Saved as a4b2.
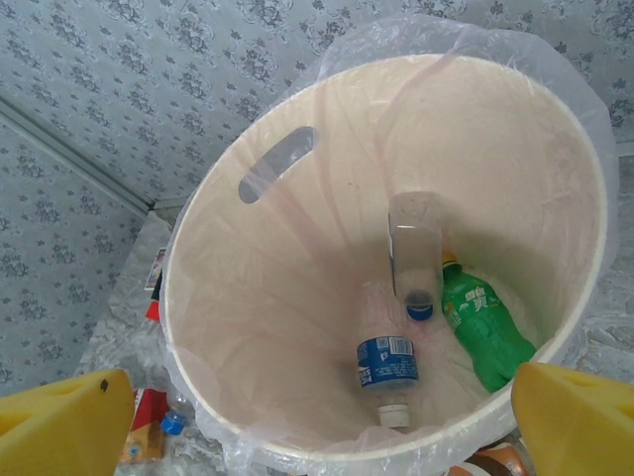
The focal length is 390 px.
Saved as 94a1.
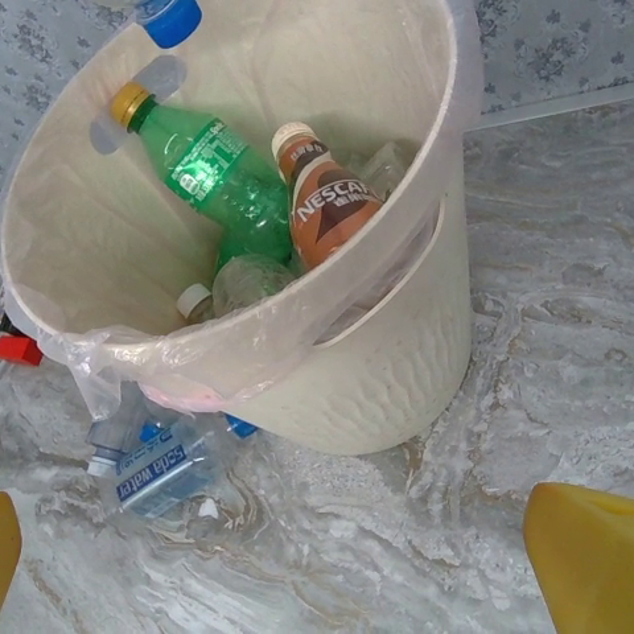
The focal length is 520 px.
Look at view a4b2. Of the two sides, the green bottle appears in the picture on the right.
